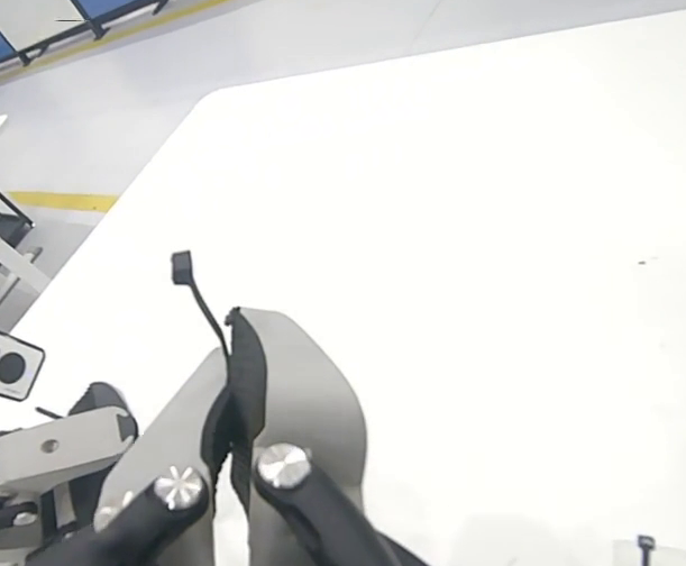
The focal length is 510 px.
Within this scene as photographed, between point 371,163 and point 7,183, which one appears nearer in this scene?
point 371,163

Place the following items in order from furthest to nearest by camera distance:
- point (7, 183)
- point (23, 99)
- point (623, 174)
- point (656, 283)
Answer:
point (23, 99)
point (7, 183)
point (623, 174)
point (656, 283)

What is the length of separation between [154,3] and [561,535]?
3.639m

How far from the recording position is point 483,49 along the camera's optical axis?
0.514 meters

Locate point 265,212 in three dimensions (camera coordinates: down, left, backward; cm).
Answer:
(-6.3, 7.9, -48.7)

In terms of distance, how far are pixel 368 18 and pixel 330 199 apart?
182.7 centimetres

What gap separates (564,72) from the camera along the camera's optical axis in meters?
0.448

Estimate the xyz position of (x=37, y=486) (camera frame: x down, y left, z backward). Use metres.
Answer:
(0.073, 0.109, -0.155)

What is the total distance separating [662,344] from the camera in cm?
27.8

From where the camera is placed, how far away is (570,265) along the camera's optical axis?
33.0 centimetres

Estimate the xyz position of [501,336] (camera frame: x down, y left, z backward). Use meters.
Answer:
(0.035, -0.091, -0.316)

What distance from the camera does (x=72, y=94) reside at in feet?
10.182

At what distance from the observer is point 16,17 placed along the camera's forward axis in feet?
11.751

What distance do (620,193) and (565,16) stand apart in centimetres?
147.1

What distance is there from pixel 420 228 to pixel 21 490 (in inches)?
12.55

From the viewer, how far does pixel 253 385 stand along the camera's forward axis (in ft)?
0.342

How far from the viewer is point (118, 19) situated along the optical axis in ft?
11.076

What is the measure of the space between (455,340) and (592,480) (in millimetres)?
109

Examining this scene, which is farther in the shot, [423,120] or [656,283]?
[423,120]

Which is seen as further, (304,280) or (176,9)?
(176,9)

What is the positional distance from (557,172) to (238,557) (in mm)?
333

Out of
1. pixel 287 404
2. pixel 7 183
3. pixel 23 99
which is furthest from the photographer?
pixel 23 99

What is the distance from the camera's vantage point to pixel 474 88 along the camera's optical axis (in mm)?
481
